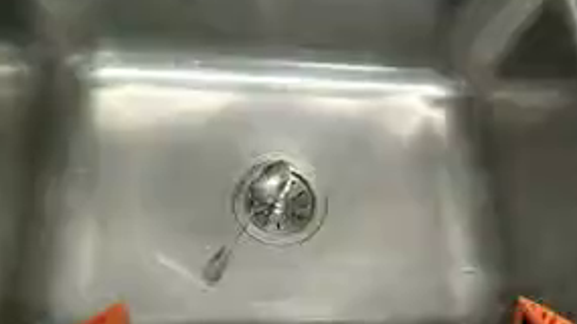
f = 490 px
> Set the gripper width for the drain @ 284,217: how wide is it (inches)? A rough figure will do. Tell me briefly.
The width across the drain @ 284,217 works out to 4 in.
